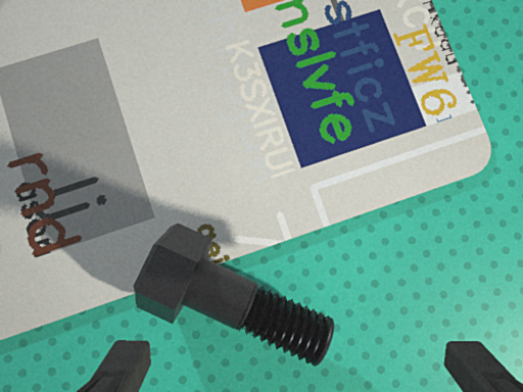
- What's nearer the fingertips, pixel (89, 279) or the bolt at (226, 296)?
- Closer one's the bolt at (226, 296).
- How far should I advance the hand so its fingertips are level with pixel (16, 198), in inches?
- Around 2.4 inches to go.
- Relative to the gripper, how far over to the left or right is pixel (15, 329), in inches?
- Should be 4.5 inches to the left.
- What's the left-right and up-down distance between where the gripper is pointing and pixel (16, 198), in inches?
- 4.6 inches to the left and 1.3 inches up, roughly.
